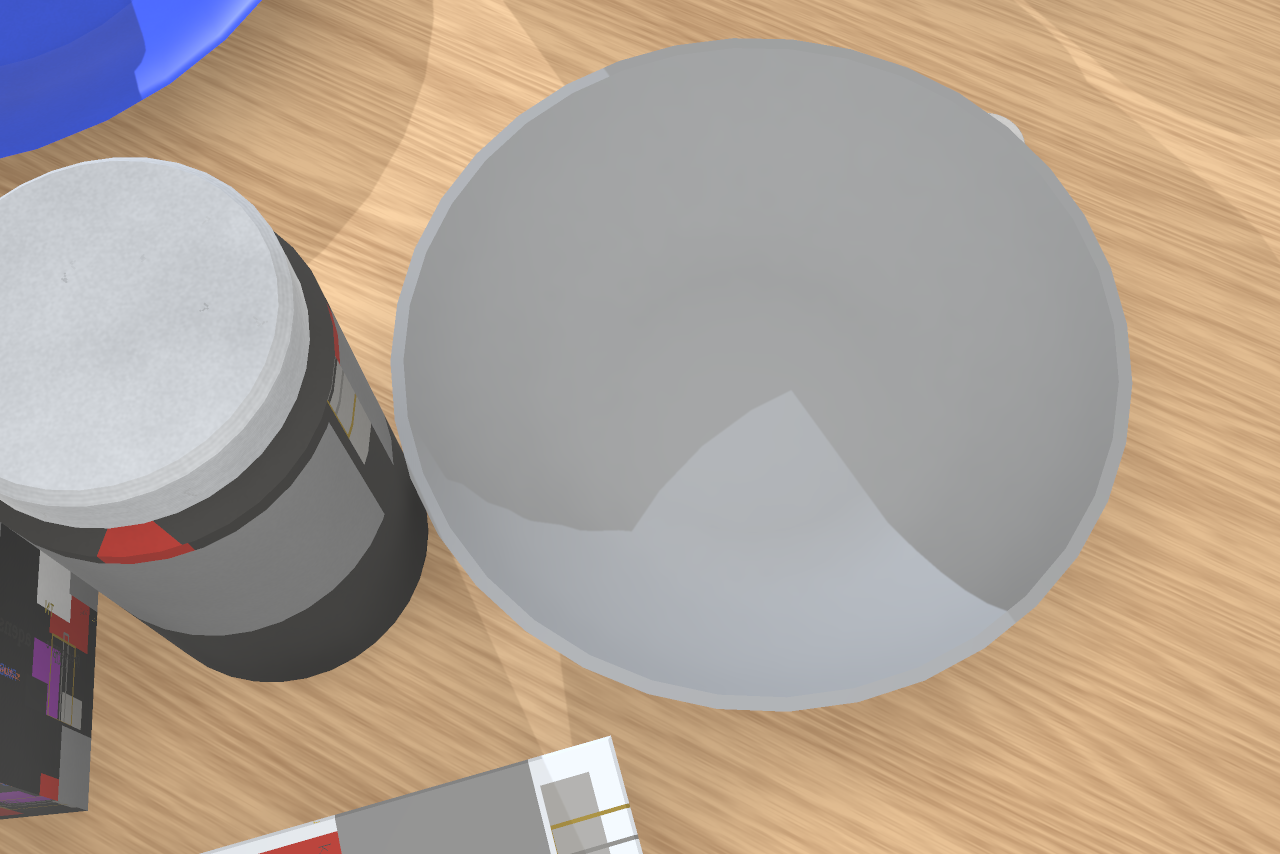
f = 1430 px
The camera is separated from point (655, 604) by 33.1 centimeters.
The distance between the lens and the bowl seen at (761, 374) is 36.0 centimeters.
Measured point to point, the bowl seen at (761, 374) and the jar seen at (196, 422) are 16.9 centimeters apart.
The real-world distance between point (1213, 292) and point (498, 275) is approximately 18.4 centimeters.
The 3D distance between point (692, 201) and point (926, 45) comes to 8.6 centimeters.
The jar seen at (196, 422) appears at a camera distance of 22.6 centimeters.
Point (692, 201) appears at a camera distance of 37.4 centimeters.
